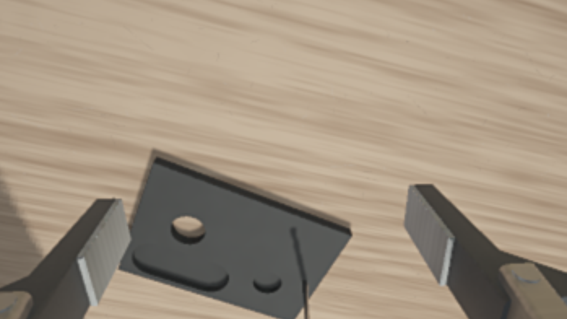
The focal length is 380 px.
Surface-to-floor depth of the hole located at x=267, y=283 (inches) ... 0.2 inches
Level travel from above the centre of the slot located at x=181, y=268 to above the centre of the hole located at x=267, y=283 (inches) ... 2.7 inches
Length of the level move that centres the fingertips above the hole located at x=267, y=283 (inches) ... 6.6 inches
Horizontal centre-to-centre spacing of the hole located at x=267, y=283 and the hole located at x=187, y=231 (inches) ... 3.1 inches
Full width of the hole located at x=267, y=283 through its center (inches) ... 0.9 inches
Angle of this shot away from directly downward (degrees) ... 28°
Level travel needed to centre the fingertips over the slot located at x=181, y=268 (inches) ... 6.6 inches
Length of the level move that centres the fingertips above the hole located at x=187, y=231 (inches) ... 5.2 inches
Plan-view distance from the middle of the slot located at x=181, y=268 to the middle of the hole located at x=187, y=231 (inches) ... 1.5 inches
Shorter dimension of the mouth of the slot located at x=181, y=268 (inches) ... 1.3 inches
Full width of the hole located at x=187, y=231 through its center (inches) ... 1.0 inches
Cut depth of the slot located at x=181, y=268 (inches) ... 0.2 inches
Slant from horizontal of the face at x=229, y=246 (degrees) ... 0°
